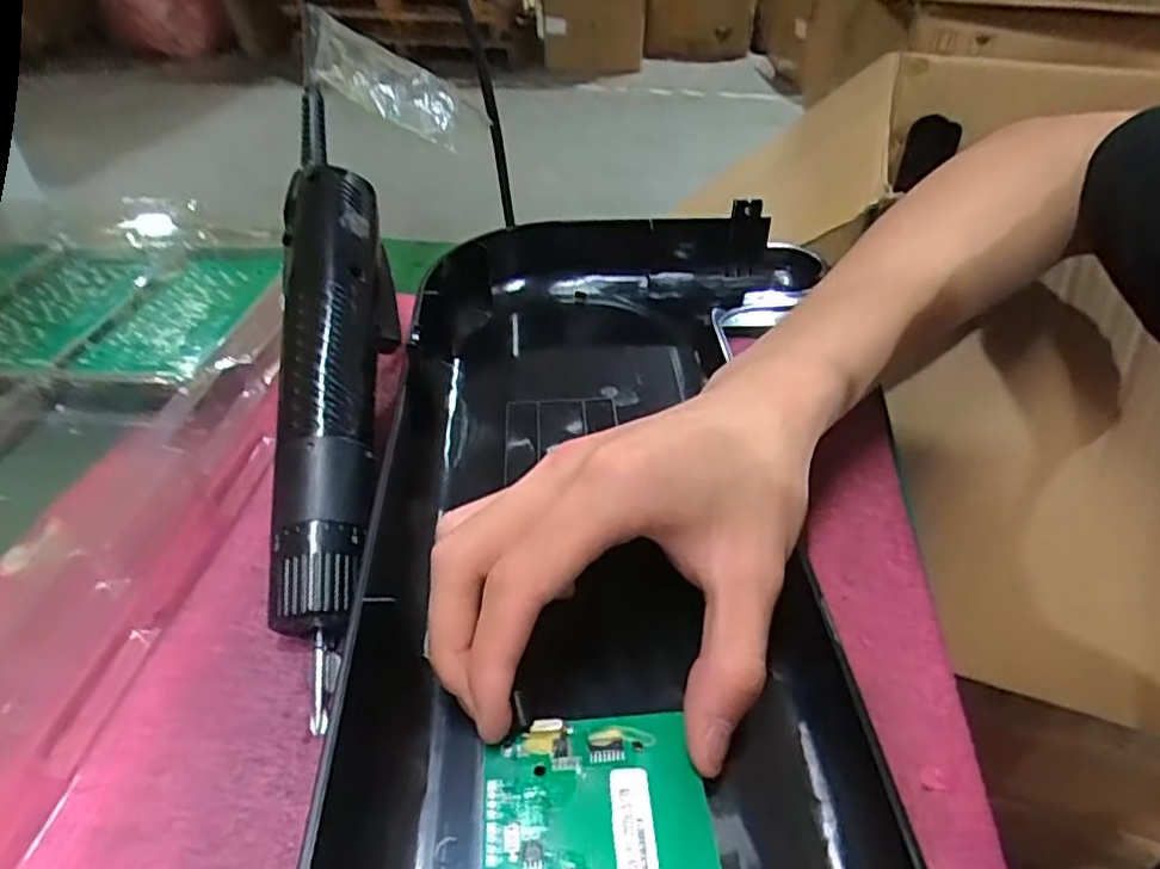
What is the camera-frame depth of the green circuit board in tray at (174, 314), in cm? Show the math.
Edge pixels: (68, 369), (277, 253)
Physical size parallel to the image plane ~ 11.4 cm
Size in pixels = sqrt((277 - 68)**2 + (369 - 253)**2) = 239 px
Focal length ~ 730 px
Depth = focal length * physical size / size in pixels = 730 * 11.4 / 239 = 34.8 cm
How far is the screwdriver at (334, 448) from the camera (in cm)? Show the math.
Edge pixels: (346, 170), (321, 735)
Physical size parallel to the image plane ~ 22.2 cm
Size in pixels = sqrt((346 - 321)**2 + (735 - 170)**2) = 566 px
Depth = focal length * physical size / size in pixels = 730 * 22.2 / 566 = 28.6 cm
